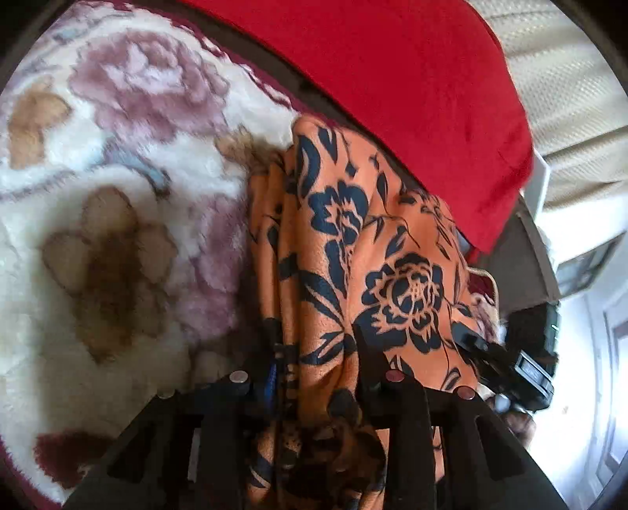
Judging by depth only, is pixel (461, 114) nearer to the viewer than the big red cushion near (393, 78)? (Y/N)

N

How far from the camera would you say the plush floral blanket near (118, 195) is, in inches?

3.1 in

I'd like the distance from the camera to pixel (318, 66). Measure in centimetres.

23.7 cm

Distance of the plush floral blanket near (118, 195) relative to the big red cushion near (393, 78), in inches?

14.9 in

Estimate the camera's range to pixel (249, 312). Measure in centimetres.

12.5 cm

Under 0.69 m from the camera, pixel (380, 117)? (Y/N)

Y

